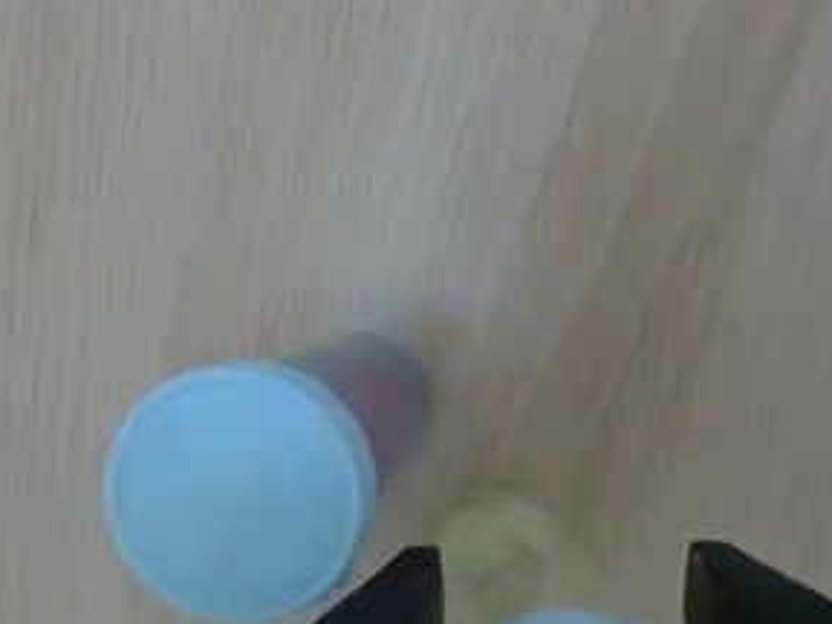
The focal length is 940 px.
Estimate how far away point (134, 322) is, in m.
0.152
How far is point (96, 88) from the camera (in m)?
0.146
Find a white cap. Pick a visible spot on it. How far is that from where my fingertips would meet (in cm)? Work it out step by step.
Where the fingertips would meet: pixel (564, 589), depth: about 11.0 cm
White cap: pixel (241, 483), depth: about 9.0 cm
Ahead = object depth - fingertip depth = 9.0 - 11.0 = -2.0 cm
Right of the fingertips: about -3.3 cm
Down from the fingertips: about -1.3 cm
Distance = sqrt(ahead^2 + right^2 + down^2) = sqrt((-2.0)^2 + (-3.3)^2 + (-1.3)^2) = 4.1 cm
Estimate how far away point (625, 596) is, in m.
0.154
